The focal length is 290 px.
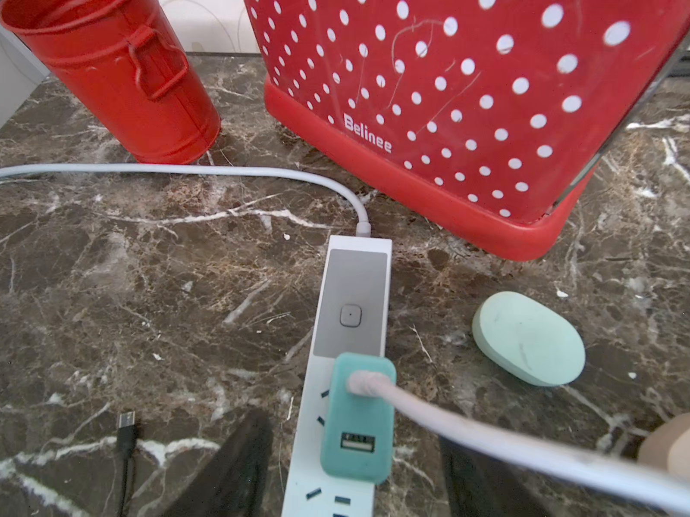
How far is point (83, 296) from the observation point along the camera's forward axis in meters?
0.236

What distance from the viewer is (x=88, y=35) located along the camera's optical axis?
0.191m

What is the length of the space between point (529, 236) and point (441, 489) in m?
0.149

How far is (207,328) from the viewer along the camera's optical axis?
0.214 meters

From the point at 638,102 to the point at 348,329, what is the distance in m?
0.164

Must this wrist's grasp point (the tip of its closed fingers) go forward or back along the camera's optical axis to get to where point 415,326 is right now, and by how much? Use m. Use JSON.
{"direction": "forward", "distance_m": 0.104}

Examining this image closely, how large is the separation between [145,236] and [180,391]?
13.1 cm

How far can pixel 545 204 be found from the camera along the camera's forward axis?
162 mm

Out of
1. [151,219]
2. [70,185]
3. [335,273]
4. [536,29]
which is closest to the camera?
[536,29]

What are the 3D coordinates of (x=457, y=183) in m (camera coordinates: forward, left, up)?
(0.183, -0.072, 0.045)

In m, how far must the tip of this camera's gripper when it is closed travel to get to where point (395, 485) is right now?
0.101

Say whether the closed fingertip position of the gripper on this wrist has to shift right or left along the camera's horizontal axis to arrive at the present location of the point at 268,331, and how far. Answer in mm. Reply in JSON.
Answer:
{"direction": "left", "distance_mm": 58}

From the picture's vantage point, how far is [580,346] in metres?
0.160

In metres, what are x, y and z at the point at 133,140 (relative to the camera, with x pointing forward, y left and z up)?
(0.258, 0.184, 0.096)

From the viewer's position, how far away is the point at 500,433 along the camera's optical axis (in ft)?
0.246

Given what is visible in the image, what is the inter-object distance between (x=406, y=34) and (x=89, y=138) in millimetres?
349

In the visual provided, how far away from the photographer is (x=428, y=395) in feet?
0.594

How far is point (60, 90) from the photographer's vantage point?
1.176 feet

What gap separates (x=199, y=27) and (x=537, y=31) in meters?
0.421

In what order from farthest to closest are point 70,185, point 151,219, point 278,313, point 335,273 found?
point 70,185 → point 151,219 → point 278,313 → point 335,273

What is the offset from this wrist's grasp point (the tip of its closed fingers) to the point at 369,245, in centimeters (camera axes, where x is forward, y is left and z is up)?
(9.7, -1.3, 5.8)

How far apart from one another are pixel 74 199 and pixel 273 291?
223mm

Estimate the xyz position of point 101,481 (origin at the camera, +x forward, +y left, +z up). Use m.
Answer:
(0.181, 0.148, -0.126)

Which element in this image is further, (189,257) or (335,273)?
(189,257)

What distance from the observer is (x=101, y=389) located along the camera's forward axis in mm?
204

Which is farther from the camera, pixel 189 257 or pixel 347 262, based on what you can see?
pixel 189 257
